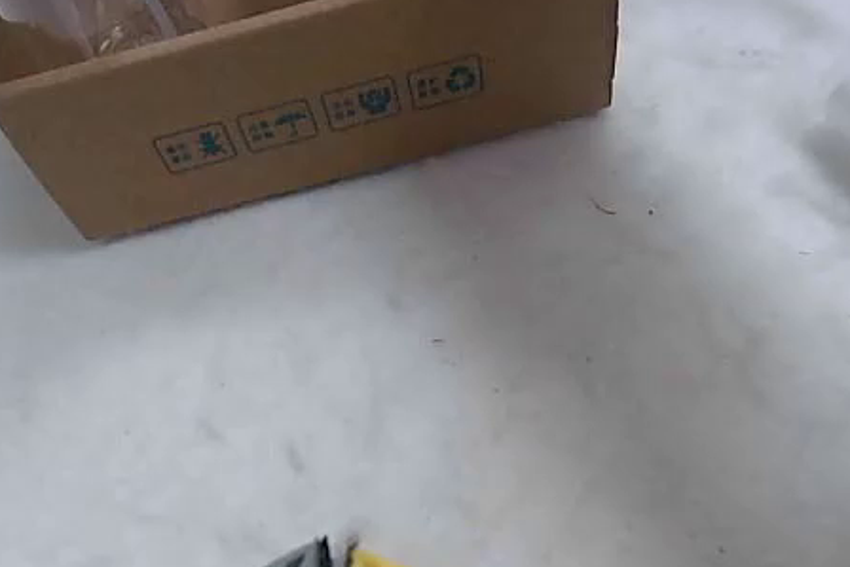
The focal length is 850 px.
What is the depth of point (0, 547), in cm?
23.3
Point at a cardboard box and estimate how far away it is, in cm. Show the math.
Position in the image: (395, 71)
Opposite edges: (2, 129), (614, 52)
Size in pixels = sqrt((614 - 2)**2 + (129 - 52)**2) = 617 px
Physical size ~ 17.5 cm
Distance = focal length * physical size / size in pixels = 850 * 17.5 / 617 = 24.1 cm
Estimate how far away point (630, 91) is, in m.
0.26
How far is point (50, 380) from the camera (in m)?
0.26
